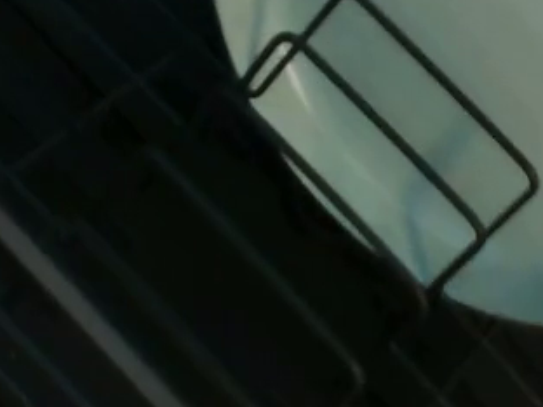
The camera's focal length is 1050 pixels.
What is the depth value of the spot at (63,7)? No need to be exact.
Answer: around 395 millimetres
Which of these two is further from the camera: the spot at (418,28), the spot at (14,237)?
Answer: the spot at (418,28)
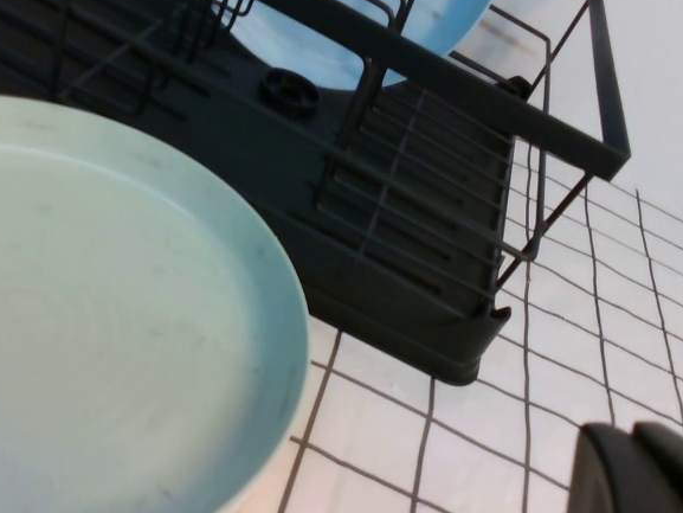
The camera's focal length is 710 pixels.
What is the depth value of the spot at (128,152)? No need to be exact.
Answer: around 283 millimetres
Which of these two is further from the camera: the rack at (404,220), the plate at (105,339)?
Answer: the rack
